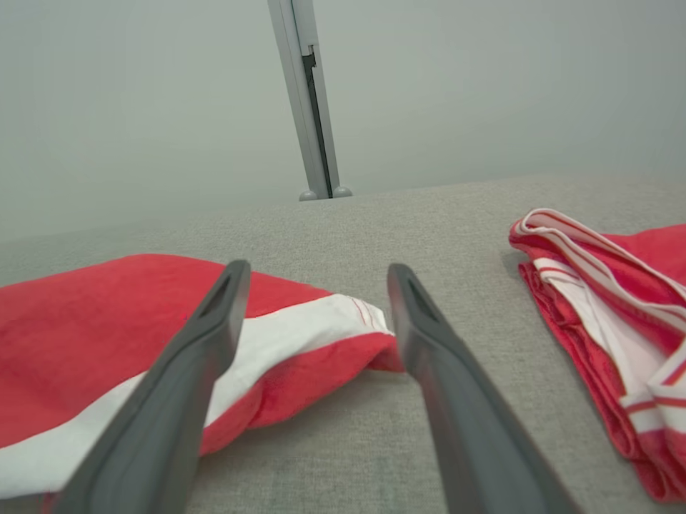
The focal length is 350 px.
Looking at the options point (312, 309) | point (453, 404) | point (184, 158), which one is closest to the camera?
point (453, 404)

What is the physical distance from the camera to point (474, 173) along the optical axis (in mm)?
665

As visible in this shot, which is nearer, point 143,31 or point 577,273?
point 577,273

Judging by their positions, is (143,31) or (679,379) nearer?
(679,379)

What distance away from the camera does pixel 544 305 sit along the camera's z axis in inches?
8.90

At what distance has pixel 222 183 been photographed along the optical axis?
0.714 metres

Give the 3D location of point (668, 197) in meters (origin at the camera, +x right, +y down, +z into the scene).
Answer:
(0.300, -0.055, 0.329)

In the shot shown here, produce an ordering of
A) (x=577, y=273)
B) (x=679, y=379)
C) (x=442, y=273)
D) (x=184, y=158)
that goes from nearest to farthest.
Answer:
(x=679, y=379), (x=577, y=273), (x=442, y=273), (x=184, y=158)

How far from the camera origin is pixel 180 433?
0.061 meters

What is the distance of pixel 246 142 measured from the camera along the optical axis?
26.05 inches

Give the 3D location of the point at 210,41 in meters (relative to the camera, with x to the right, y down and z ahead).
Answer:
(-0.222, -0.362, 0.565)

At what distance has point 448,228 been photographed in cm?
31.8

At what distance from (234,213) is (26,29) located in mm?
579

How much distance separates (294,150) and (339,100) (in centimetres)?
12.5

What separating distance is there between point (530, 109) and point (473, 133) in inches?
3.71

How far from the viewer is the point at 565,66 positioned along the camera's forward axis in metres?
0.550

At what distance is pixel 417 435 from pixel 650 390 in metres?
0.099

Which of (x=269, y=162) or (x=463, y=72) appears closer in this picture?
(x=463, y=72)

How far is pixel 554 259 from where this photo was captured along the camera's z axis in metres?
0.229

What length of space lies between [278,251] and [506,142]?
50.2cm

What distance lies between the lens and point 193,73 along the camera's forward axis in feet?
1.953

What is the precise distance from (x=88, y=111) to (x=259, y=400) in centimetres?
75.2

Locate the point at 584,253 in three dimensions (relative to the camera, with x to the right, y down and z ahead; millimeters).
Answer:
(138, -2, 206)
